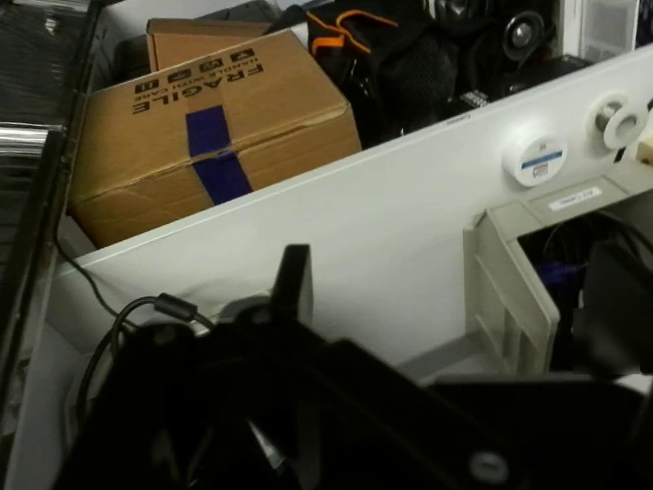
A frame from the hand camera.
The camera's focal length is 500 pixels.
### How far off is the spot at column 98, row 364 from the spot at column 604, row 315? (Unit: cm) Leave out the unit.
46.5

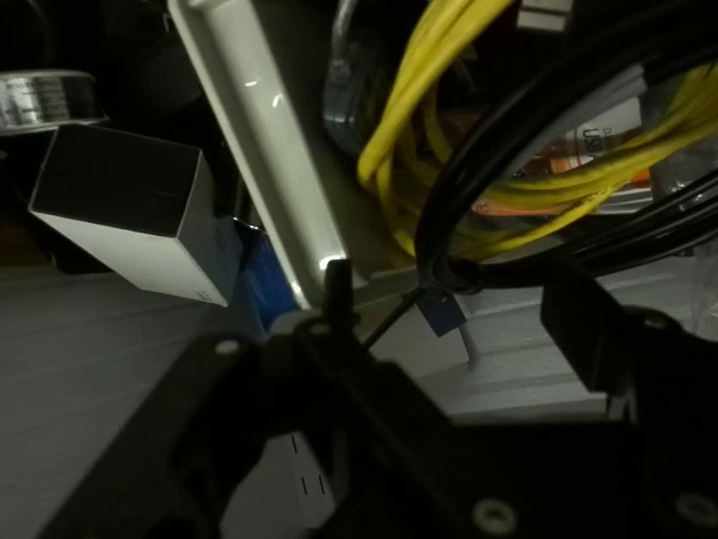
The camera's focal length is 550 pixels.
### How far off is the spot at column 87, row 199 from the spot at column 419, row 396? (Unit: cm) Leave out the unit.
20.4

